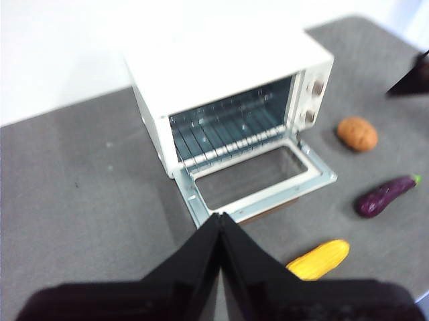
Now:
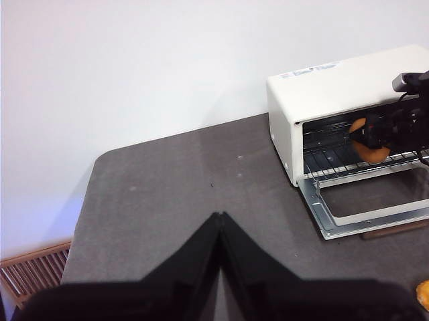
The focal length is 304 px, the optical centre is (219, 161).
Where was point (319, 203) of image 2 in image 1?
[195, 197]
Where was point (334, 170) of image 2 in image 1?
[205, 156]
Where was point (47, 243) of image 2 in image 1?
out of view
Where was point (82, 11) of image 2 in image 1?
out of view
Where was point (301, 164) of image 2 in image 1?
[173, 156]
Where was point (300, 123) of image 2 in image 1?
[166, 117]
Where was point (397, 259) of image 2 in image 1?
[267, 241]
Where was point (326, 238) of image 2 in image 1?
hidden
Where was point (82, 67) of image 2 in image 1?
out of view
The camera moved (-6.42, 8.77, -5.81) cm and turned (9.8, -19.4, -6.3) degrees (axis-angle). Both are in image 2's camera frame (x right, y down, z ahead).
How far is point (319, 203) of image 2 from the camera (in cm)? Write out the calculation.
In image 1: (195, 197)
Lens distortion: small
With the camera's turn undone = (195, 197) rotated by (-9.8, 19.4, 6.3) degrees = (294, 257)
Disparity in y = 257 - 203 = 54 px
Pixels from centre = 257 - 161 = 96 px
Depth = (focal length * move down - pixels from centre * move ahead) / disparity = (304 * 8.77 - 96 * (-5.81)) / 54 = (2666.08 - (-557.76)) / 54 = 3223.84 / 54 = 59.7 cm
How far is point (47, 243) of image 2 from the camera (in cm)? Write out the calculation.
In image 1: out of view, so can't triangulate
Depth ~ 114.4 cm
